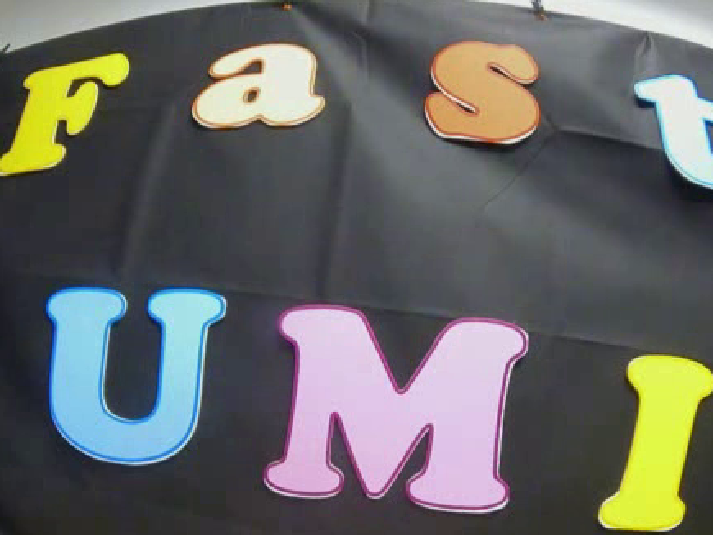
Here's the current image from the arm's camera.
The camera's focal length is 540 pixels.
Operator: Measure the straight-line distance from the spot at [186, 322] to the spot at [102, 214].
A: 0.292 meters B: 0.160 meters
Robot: A
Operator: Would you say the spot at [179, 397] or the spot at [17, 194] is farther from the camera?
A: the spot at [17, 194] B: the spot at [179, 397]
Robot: A
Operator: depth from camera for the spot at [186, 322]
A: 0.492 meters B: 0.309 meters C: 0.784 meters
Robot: C
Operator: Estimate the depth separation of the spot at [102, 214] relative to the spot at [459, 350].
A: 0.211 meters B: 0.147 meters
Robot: B
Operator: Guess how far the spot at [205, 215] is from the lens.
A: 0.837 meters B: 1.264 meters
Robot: A
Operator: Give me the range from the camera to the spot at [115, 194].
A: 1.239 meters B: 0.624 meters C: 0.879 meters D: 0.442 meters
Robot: C
